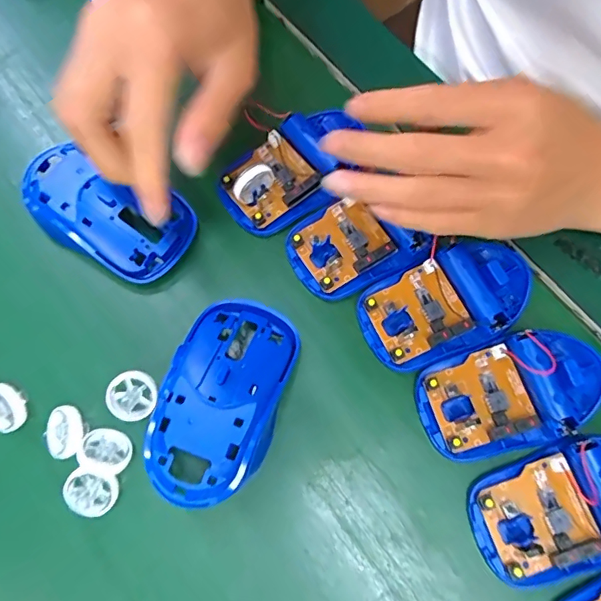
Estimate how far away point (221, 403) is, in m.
0.24
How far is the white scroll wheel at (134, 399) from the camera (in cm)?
26.2
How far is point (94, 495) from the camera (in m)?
0.24
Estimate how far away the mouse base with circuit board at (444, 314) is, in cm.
27.5
